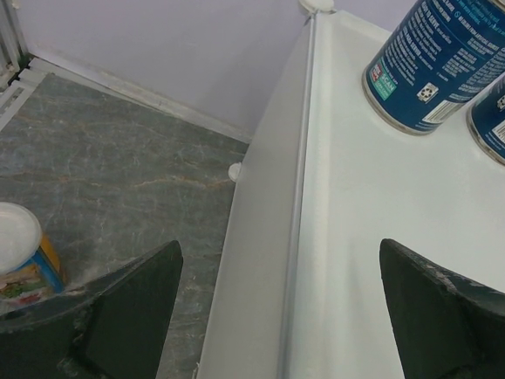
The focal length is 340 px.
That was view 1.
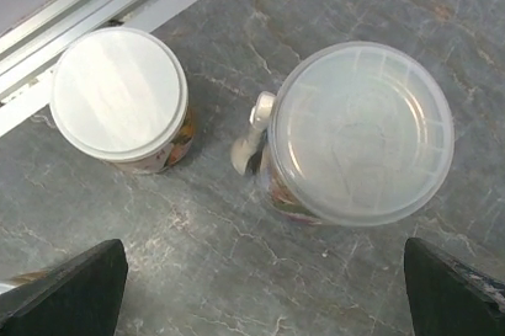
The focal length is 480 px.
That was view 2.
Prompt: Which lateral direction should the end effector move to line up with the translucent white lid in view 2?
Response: right

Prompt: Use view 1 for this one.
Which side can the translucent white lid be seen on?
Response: left

